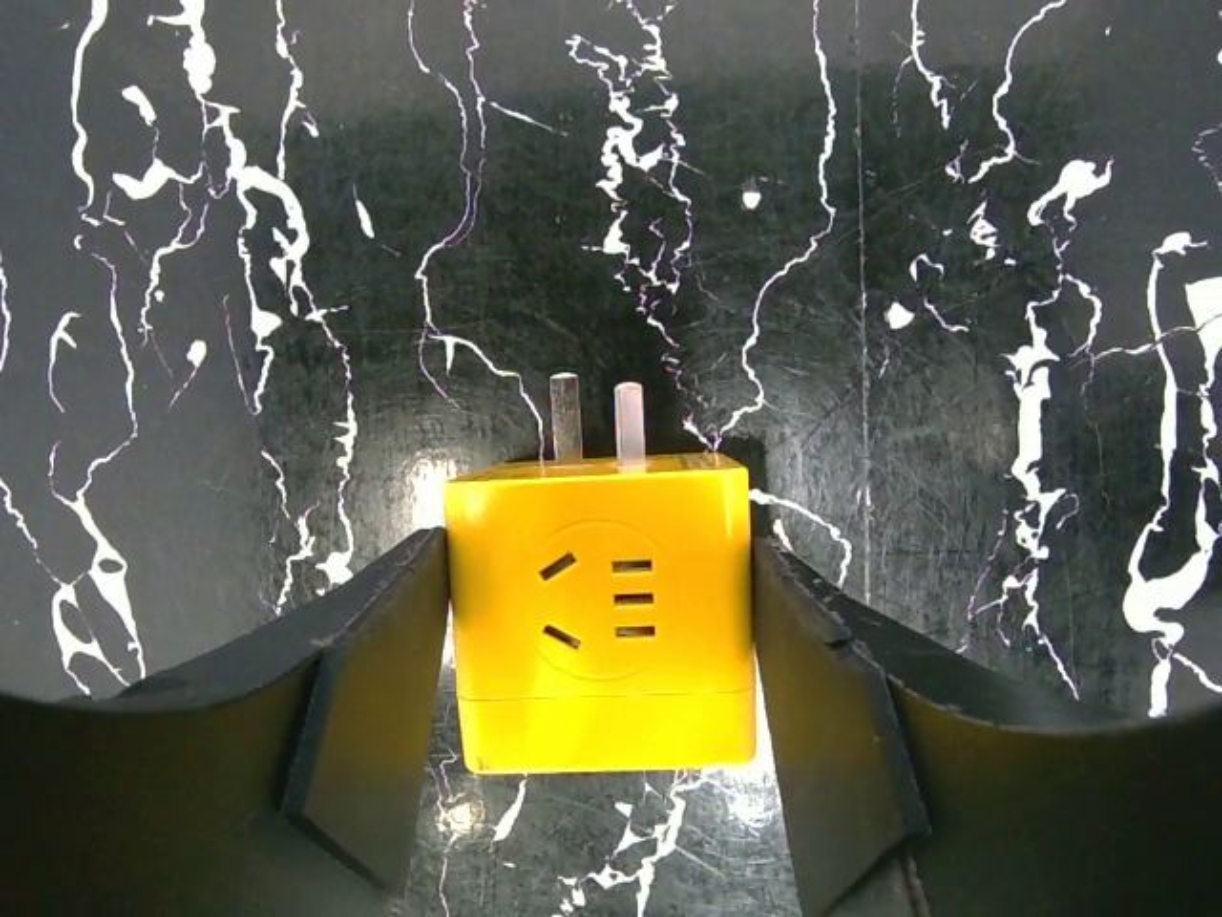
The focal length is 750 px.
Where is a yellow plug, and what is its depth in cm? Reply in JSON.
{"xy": [600, 572], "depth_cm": 13.9}
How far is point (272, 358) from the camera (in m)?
0.202
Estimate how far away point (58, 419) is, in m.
0.206
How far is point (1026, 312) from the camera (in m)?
0.191
